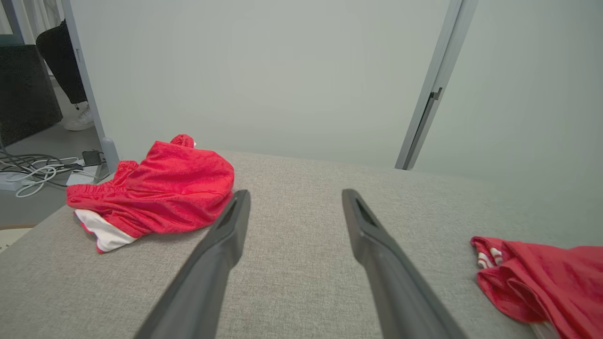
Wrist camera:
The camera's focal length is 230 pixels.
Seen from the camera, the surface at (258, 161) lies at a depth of 16.7 in.
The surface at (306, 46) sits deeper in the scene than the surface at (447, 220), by 11.3 in.
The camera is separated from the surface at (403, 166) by 30.1 in.
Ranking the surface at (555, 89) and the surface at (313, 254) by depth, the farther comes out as the surface at (555, 89).
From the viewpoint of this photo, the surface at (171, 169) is 9.6 in away.
